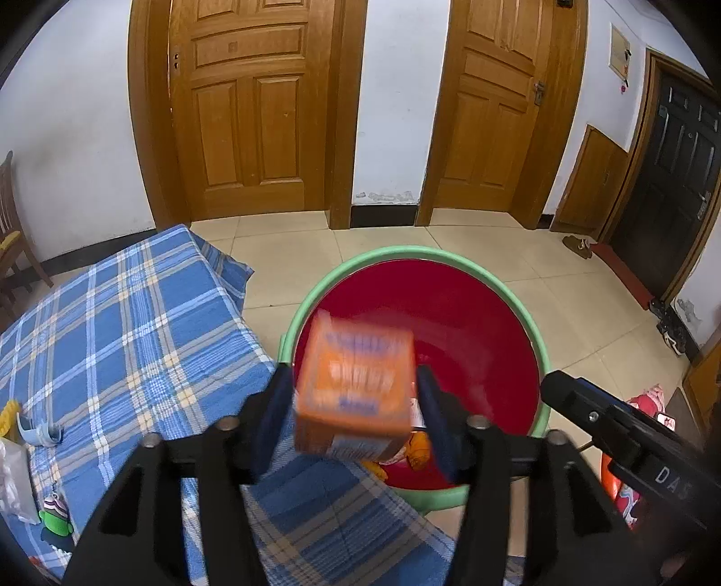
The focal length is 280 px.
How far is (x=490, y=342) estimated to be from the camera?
0.950ft

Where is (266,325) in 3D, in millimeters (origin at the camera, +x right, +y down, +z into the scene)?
(-308, 92, 904)

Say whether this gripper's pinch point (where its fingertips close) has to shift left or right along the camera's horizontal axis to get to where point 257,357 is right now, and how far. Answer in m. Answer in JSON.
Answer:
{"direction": "left", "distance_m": 0.069}

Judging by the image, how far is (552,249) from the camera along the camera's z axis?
144.8 centimetres

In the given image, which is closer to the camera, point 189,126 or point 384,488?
point 384,488

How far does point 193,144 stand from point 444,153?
1.23m

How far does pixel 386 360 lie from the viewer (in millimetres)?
90

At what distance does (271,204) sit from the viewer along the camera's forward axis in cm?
138.1

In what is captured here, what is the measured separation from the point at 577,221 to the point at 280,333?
7.290 feet

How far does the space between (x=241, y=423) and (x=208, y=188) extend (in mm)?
1501

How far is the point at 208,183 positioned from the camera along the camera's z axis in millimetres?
1204

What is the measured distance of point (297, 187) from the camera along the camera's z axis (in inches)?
52.89

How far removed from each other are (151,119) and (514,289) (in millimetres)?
1777

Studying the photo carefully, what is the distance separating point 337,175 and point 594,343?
1403 mm

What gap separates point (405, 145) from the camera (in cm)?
109.7

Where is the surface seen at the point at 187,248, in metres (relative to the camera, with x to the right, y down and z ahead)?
(-0.193, -0.056, 0.269)

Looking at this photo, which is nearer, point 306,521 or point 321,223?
point 306,521

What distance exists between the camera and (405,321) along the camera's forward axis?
34.6 centimetres

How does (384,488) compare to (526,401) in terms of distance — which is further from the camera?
(526,401)

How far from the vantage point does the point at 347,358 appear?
90 millimetres

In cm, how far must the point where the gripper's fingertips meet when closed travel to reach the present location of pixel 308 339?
12.9

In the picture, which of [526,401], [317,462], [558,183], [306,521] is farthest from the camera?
[558,183]

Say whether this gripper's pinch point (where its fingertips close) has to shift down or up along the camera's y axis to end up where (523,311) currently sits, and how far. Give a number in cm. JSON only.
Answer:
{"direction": "up", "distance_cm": 2.2}

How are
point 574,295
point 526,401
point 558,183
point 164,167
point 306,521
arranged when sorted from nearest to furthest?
1. point 306,521
2. point 526,401
3. point 164,167
4. point 574,295
5. point 558,183

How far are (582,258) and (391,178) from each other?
1.45 m

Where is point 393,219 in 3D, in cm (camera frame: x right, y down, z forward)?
(18.4, -40.0, 136.5)

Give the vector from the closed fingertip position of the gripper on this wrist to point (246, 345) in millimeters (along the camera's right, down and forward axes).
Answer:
(-79, 0, 55)
